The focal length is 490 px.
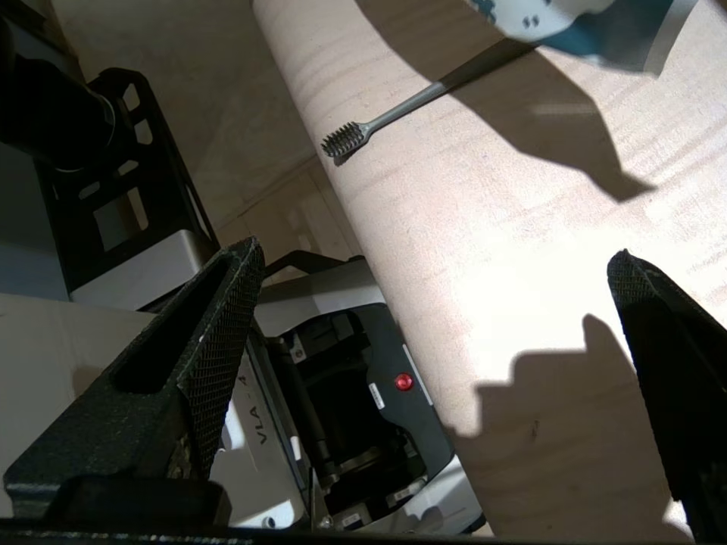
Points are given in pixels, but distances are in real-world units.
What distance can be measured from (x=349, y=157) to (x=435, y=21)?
8.8 cm

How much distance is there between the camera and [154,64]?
4.733 feet

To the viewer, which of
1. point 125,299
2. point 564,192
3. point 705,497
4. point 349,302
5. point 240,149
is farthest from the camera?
point 240,149

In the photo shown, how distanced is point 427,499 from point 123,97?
648 millimetres

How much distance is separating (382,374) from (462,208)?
55.7 cm

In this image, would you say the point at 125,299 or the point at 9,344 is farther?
the point at 125,299

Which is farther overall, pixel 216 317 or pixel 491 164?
pixel 491 164

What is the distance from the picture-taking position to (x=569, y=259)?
0.218 m

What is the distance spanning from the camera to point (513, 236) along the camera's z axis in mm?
229

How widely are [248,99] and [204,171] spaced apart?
8.66 inches

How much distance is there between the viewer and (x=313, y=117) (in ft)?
0.959

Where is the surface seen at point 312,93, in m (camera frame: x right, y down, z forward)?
(-0.030, -0.106, 0.291)

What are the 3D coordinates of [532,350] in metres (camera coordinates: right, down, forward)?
(0.077, 0.035, 0.216)

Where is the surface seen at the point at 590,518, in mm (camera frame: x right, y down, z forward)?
(95, 103, 196)

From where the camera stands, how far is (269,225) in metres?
1.196

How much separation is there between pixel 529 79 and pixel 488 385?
0.153 m

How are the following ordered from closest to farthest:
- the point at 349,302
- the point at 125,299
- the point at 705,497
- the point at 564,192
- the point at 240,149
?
the point at 705,497 < the point at 564,192 < the point at 125,299 < the point at 349,302 < the point at 240,149

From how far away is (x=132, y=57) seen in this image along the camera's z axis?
1.480 metres

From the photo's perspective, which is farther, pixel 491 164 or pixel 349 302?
pixel 349 302

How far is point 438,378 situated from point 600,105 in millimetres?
153

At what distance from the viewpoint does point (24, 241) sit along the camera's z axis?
0.984 metres

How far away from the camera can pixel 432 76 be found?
0.260 meters

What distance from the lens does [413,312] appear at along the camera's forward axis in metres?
0.245
